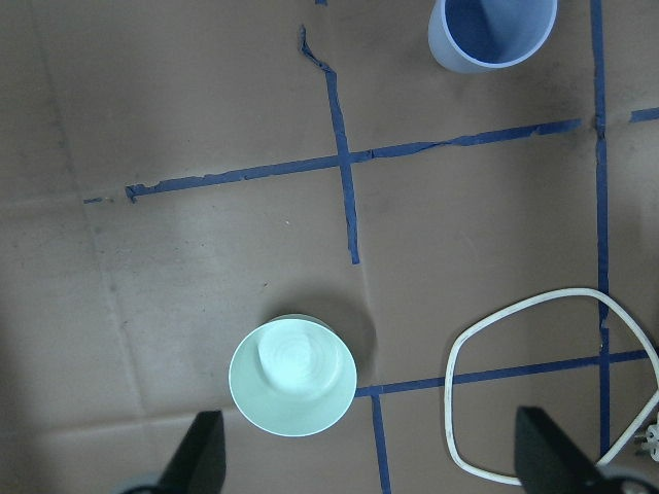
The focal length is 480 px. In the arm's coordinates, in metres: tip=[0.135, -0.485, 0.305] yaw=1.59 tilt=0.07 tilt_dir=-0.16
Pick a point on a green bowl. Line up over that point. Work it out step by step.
Green bowl: at (293, 376)
Going straight down, the gripper lands at: (348, 256)
Gap right in the image ≈ -0.056 m
Gap up in the image ≈ -0.125 m
Image right, in the arm's axes = (cos(yaw), sin(yaw)) = (cos(1.59), sin(1.59)) = (-0.019, 1.000)
Image up, in the arm's axes = (-sin(yaw), cos(yaw)) = (-1.000, -0.019)
Move = gap right · image right + gap up · image up = -0.056 · (-0.019, 1.000) + (-0.125) · (-1.000, -0.019) = (0.126, -0.054) m
Target = tip + move = (0.135, -0.485) + (0.126, -0.054) = (0.261, -0.539) m
Distance to move = √(0.126² + (-0.054)²) = 0.137 m
Lined up already (within 0.02 m)? 0.137 ≥ 0.02, so no
